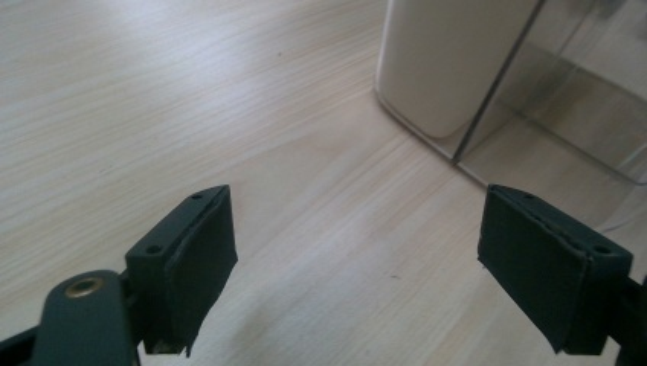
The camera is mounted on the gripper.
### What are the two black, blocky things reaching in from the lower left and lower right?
They are the fingers of the gripper.

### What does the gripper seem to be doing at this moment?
Hovering open, holding nothing

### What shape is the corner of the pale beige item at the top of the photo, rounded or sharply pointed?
Rounded

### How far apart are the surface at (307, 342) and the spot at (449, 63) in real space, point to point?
13.0 centimetres

